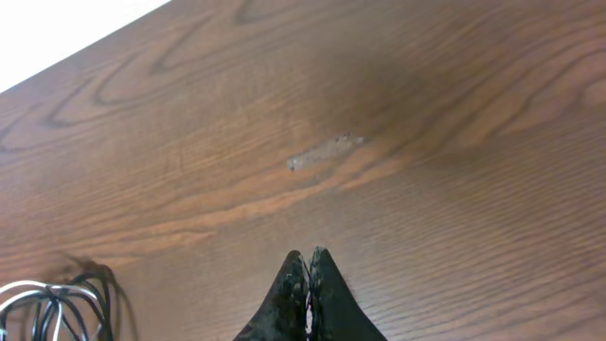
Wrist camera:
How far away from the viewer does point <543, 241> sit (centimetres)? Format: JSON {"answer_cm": 24.6}
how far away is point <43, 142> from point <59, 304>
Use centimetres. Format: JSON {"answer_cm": 23.8}
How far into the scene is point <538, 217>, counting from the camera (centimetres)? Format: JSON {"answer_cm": 25.1}
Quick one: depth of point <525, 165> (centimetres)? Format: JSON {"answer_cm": 26.3}
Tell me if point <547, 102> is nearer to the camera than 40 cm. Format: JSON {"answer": true}
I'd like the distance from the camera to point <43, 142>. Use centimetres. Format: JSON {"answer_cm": 45.4}
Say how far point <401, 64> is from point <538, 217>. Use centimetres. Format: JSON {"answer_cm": 18.6}
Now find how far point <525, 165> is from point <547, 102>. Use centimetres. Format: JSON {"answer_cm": 6.1}
